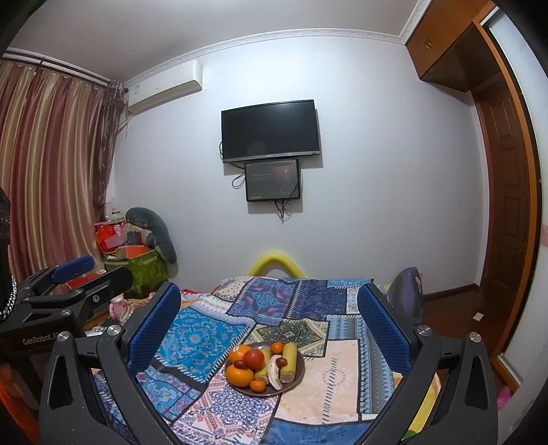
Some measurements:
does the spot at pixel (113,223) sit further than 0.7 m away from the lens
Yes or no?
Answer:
Yes.
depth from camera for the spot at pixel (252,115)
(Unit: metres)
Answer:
1.43
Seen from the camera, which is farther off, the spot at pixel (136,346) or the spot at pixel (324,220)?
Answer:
spot at pixel (324,220)
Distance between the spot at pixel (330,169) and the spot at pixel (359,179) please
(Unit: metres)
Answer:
0.23
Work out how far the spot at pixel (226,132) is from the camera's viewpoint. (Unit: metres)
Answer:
1.48
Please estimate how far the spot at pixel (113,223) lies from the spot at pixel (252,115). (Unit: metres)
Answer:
1.60
